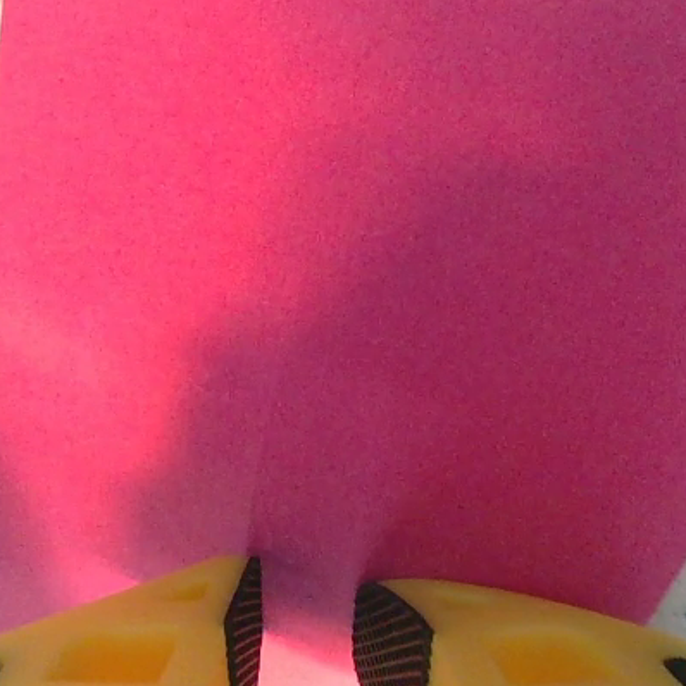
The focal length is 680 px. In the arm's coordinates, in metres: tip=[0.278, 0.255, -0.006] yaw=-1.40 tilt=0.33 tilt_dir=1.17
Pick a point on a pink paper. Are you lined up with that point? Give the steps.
Pink paper: pixel (416, 245)
Where the gripper would land: (327, 588)
Gap right in the image ≈ 0.011 m
Gap up in the image ≈ 0.049 m
Image right, in the arm's axes = (cos(yaw), sin(yaw)) = (cos(-1.40), sin(-1.40)) = (0.170, -0.985)
Image up, in the arm's axes = (-sin(yaw), cos(yaw)) = (0.985, 0.170)
Move = gap right * image right + gap up * image up = 0.011 * (0.170, -0.985) + 0.049 * (0.985, 0.170) = (0.050, -0.003) m
New position = tip + move = (0.278, 0.255) + (0.050, -0.003) = (0.328, 0.252) m
Distance to move = sqrt(0.050^2 + (-0.003)^2) = 0.050 m
Lined up (within 0.02 m)? 0.050 >= 0.02, so no
